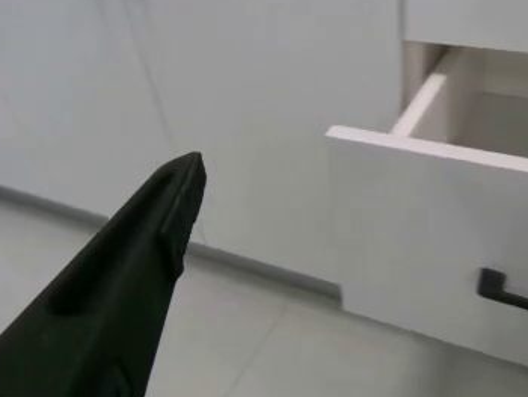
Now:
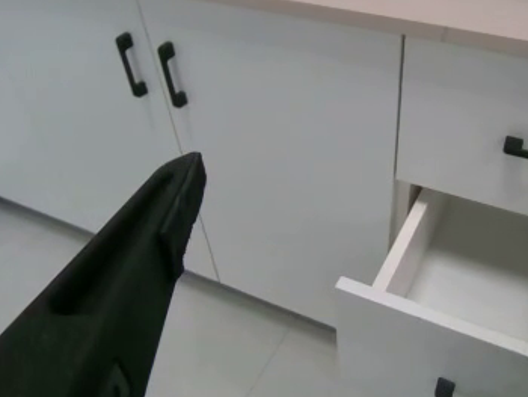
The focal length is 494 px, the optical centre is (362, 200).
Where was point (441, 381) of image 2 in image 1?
[486, 272]
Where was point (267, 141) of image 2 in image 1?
[243, 20]
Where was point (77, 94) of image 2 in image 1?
[26, 10]
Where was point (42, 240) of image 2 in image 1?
[15, 223]
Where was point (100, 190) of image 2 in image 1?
[66, 143]
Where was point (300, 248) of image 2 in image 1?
[295, 175]
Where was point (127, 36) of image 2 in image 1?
out of view
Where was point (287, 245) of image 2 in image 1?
[279, 174]
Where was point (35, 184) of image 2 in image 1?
[0, 151]
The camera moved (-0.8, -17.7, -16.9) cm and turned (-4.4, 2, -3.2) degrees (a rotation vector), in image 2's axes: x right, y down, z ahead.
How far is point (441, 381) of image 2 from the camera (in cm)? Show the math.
In image 1: (486, 272)
Lens distortion: small
Without the rotation = (486, 272) rotated by (4.4, -2, 3.2) degrees = (464, 239)
Parallax in y = 239 - 381 = -142 px
Pixels from centre = 239 - 200 = 39 px
Depth = (focal length * move down - pixels from centre * move ahead) / parallax = (494 * (-17.7) - 39 * (-16.9)) / (-142) = (-8743.8 - (-659.1)) / (-142) = -8084.7 / (-142) = 56.9 cm
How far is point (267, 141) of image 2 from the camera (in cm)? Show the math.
In image 1: (243, 20)
Lens distortion: small
Without the rotation = (243, 20) rotated by (4.4, -2, 3.2) degrees = (232, -33)
Parallax in y = -33 - 141 = -174 px
Pixels from centre = -33 - 200 = -233 px
Depth = (focal length * move down - pixels from centre * move ahead) / parallax = (494 * (-17.7) - (-233) * (-16.9)) / (-174) = (-8743.8 - 3937.7) / (-174) = -12681.5 / (-174) = 72.9 cm
